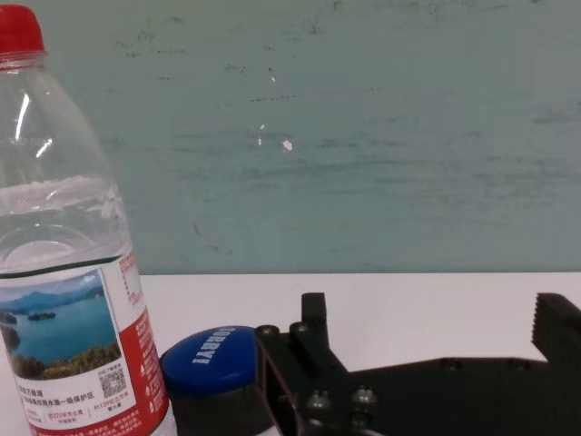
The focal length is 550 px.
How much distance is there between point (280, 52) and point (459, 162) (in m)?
0.176

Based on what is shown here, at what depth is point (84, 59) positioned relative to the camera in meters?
0.518

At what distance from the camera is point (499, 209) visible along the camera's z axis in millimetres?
463

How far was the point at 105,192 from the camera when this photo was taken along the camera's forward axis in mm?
237

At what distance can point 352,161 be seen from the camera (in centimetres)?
48.2

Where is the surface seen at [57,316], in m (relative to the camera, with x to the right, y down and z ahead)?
(-0.095, 0.036, 0.219)

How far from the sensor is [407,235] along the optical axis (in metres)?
0.492

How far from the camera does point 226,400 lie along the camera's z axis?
0.955ft

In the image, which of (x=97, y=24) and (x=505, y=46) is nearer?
(x=505, y=46)

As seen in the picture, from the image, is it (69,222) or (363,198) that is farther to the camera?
(363,198)

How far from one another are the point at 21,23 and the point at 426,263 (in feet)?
1.230

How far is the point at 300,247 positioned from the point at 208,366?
230 millimetres

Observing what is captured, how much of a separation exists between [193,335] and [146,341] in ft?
0.322

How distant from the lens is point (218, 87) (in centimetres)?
49.3

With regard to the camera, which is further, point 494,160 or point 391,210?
point 391,210

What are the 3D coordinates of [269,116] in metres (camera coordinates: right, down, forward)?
(-0.026, -0.097, 0.489)

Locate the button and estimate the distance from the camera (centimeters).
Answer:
(213, 362), 31.0 centimeters

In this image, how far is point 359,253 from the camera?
50.9cm
